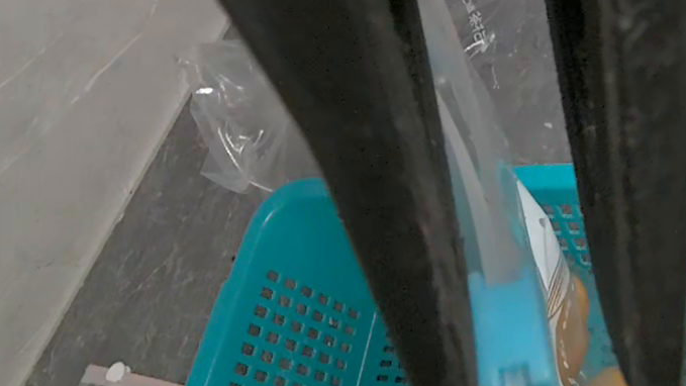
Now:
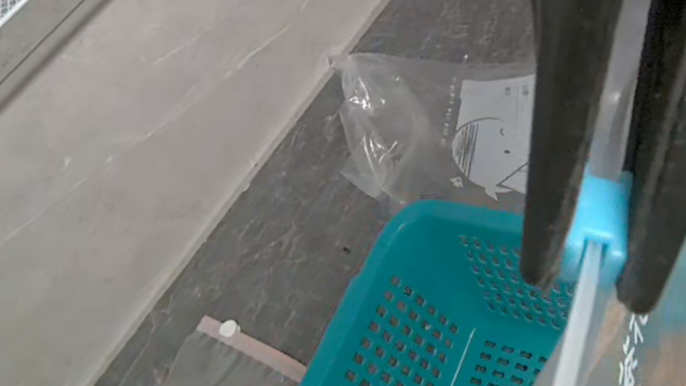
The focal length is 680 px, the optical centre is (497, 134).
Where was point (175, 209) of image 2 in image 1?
[41, 257]
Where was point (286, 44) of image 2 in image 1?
[139, 55]
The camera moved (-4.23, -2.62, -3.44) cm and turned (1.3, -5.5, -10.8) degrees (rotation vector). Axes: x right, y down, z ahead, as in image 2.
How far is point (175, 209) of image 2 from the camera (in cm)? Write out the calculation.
Match in image 1: (41, 257)
Lens distortion: small, but non-square pixels can throw off triangulation
Depth by eye ≈ 69.8 cm
